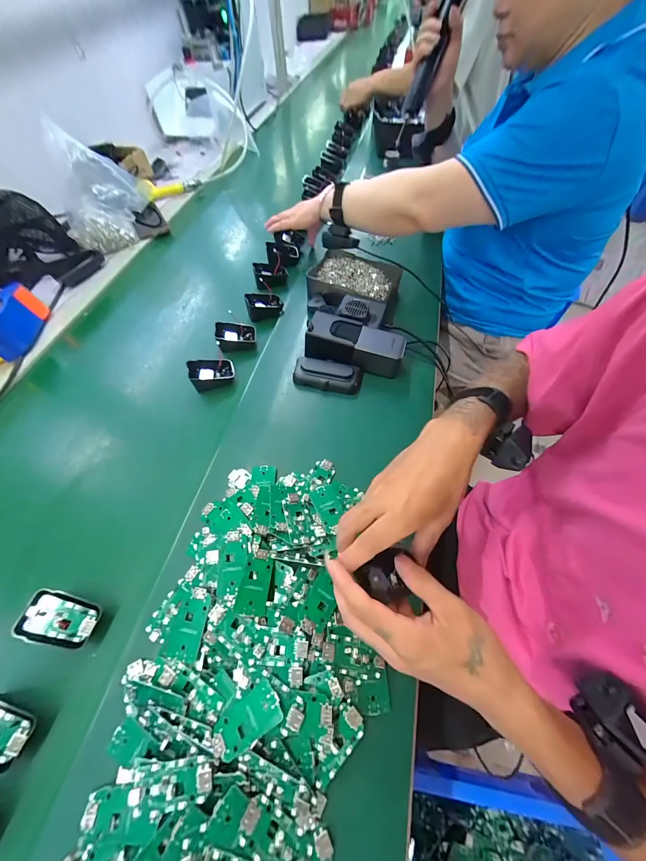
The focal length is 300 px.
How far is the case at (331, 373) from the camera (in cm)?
48.9
